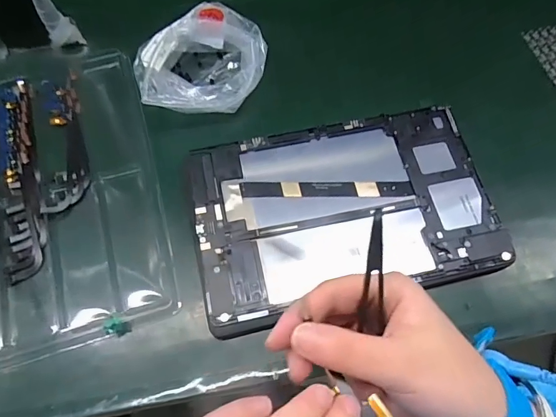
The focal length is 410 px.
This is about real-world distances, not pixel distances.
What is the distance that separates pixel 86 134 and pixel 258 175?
16.9 centimetres

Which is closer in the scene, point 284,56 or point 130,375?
point 130,375

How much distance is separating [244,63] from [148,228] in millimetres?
183

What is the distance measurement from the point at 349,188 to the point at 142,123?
0.662ft

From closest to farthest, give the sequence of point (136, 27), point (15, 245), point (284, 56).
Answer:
1. point (15, 245)
2. point (136, 27)
3. point (284, 56)

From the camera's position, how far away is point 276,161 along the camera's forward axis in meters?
0.354

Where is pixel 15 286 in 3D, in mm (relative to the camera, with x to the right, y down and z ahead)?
(-207, 62, 324)

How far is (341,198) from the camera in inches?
13.32

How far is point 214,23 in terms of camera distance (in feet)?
1.282

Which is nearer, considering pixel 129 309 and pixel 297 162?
pixel 129 309

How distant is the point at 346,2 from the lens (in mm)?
544

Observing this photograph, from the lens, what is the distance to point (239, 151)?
35.8 centimetres

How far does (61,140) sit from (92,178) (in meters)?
0.053

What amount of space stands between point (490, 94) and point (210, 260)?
429 millimetres

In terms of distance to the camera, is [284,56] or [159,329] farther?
[284,56]

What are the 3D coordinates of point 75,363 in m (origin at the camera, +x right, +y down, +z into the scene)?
(-0.149, 0.114, 0.301)

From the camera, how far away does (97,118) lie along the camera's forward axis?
389 mm

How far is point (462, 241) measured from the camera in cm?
32.5

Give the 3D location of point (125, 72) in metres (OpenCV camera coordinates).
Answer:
(-0.152, -0.135, 0.407)

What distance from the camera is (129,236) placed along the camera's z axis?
34.1 centimetres

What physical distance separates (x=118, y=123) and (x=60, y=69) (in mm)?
91

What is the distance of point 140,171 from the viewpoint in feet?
1.204

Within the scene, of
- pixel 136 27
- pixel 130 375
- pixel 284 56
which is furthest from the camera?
pixel 284 56
